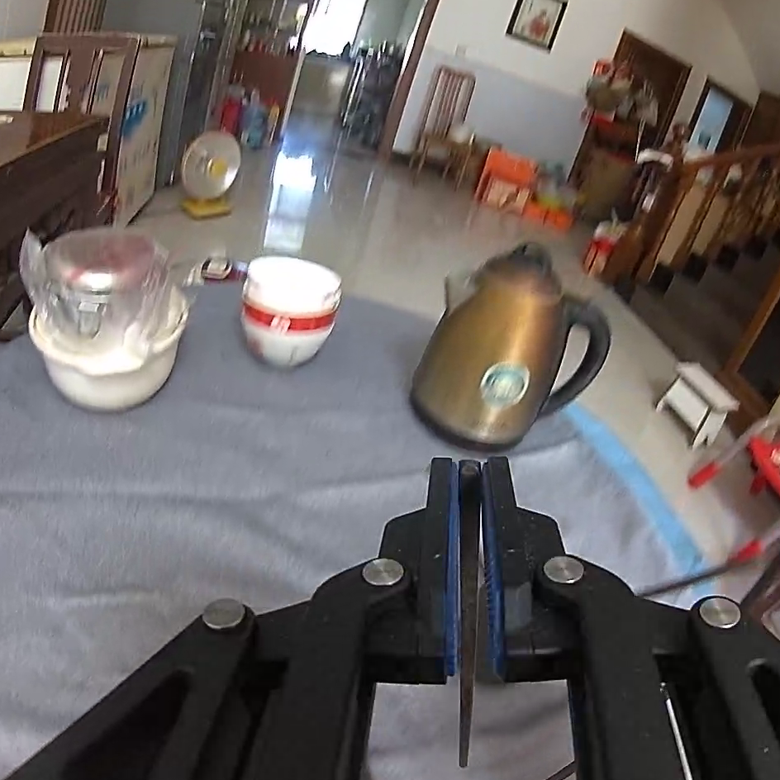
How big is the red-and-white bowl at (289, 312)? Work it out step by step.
Physical span ~ 12.9 cm
Edge pixels: (274, 366), (299, 260)
Span in the image = sqrt((299 - 274)**2 + (366 - 260)**2) = 109 px
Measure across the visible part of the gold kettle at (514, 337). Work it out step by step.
Physical span ~ 22.2 cm
Edge pixels: (422, 422), (565, 291)
Span in the image = sqrt((565 - 422)**2 + (422 - 291)**2) = 194 px
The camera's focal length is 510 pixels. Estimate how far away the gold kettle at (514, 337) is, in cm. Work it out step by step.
Distance = focal length * physical span / span in the image = 510 * 22.2 / 194 = 58.4 cm
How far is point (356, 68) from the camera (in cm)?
421.1
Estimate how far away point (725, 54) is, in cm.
445.7
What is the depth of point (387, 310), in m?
0.81
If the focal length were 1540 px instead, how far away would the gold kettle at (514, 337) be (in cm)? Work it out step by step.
Distance = focal length * physical span / span in the image = 1540 * 22.2 / 194 = 176.2 cm
